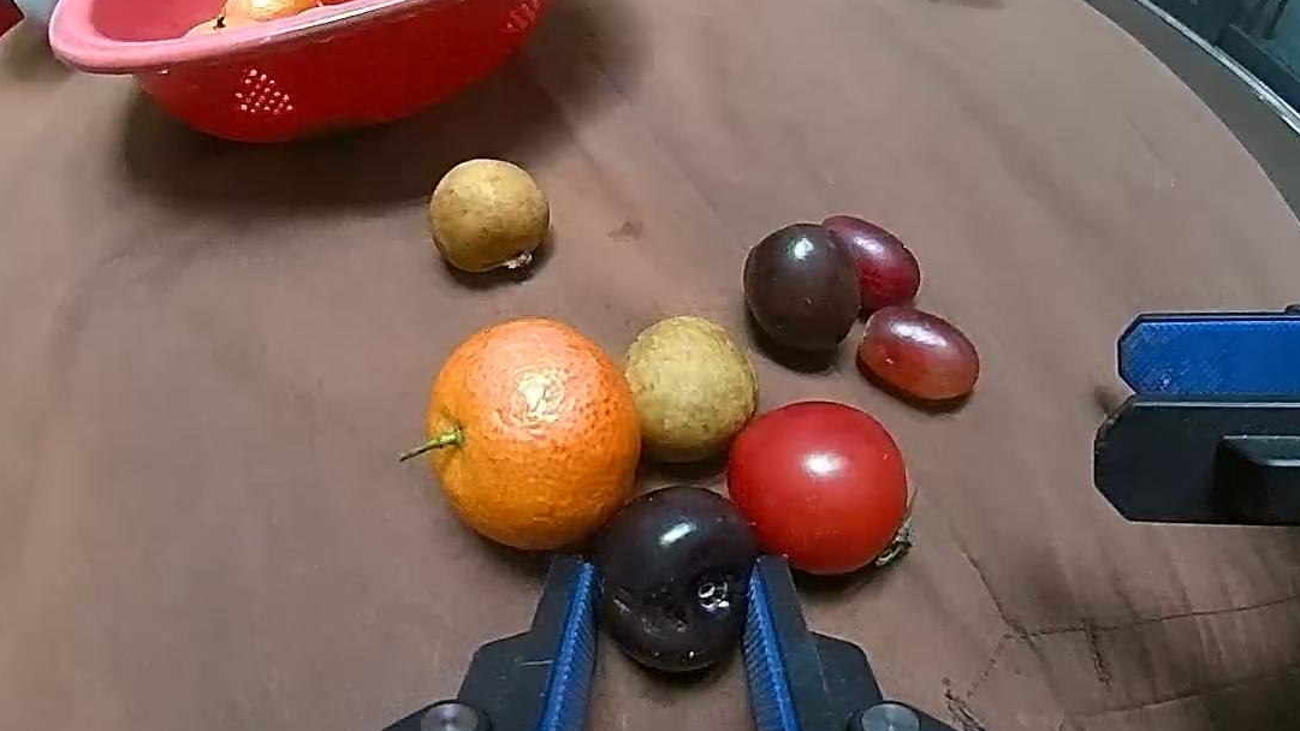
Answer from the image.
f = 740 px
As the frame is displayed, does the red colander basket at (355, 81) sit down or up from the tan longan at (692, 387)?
Up.

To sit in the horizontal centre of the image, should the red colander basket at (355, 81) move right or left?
Right.

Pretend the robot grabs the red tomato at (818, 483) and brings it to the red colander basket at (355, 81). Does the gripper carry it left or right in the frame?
Left.

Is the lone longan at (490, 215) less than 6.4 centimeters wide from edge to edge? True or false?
True.

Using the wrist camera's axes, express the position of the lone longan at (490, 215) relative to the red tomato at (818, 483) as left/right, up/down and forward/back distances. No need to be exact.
Left 6 centimeters; up 5 centimeters; forward 4 centimeters.

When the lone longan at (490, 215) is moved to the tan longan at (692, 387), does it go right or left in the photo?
Right.

